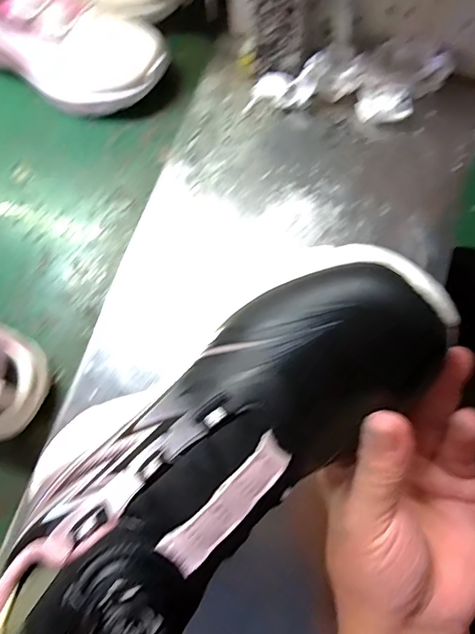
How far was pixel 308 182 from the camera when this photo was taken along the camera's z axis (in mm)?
381

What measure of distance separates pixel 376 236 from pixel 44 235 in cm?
28.4

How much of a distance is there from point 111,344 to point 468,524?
0.250m

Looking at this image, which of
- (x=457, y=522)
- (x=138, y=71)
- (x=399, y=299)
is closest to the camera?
(x=399, y=299)

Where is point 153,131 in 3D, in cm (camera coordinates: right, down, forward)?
(-8.0, -17.5, 43.6)

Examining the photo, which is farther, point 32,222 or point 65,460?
point 32,222

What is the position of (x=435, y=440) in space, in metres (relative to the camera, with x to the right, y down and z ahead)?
(0.098, 0.060, 0.241)

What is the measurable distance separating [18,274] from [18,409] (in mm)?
131

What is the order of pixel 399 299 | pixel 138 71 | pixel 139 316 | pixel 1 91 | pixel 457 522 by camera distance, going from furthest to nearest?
pixel 1 91, pixel 138 71, pixel 139 316, pixel 457 522, pixel 399 299

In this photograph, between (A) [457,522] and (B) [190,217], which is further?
(B) [190,217]

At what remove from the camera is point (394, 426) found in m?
0.193

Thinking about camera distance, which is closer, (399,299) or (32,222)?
(399,299)

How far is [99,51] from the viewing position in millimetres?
414

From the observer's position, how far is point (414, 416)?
0.791 feet

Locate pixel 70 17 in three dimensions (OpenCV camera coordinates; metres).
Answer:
(-0.141, -0.253, 0.385)

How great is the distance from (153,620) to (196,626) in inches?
49.20

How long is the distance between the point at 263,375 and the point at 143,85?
0.336 meters

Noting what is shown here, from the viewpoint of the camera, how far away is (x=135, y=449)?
197 mm

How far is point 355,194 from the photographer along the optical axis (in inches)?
14.68

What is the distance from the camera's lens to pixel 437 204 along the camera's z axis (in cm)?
36.3

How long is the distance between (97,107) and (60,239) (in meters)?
0.128

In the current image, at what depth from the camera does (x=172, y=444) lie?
18.4 cm

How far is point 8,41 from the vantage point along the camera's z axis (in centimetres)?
41.3
